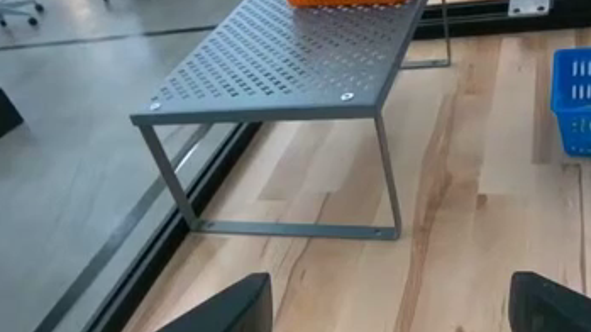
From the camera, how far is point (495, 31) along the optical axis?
71.3 cm

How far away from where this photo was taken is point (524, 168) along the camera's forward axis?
489 mm

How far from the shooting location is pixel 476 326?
37.0 cm

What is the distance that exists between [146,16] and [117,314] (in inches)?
149.63

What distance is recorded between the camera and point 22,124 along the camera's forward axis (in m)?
3.089

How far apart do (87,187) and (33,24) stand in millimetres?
2678

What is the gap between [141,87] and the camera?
3070mm

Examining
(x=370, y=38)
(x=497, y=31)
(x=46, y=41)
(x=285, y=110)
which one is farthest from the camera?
(x=46, y=41)

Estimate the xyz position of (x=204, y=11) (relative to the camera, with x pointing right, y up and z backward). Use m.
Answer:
(-0.594, 1.022, -3.761)

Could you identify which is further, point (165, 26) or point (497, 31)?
point (165, 26)

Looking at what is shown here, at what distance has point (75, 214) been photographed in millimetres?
2259

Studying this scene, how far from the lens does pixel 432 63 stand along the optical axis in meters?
0.690

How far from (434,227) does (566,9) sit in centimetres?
38.9

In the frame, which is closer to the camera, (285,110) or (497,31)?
(285,110)

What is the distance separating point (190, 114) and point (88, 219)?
6.292ft

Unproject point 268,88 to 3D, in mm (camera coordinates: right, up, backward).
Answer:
(-20, 61, -445)

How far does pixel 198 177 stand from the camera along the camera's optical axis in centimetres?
58.6

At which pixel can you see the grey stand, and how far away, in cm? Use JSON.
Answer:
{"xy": [288, 65], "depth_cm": 47.1}
